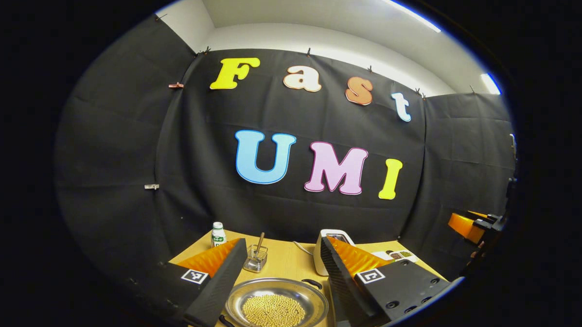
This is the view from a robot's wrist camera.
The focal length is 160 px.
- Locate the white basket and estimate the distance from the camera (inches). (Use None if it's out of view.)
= None
- Where in the image do you see a small bottle, and how far from the camera (in inches)? (Use None if it's out of view.)
= (x=218, y=234), 18.9 in
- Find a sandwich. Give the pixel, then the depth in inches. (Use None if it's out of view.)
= None
- what is distance of point (x=325, y=193) to the camera
In inches, please.
= 33.4
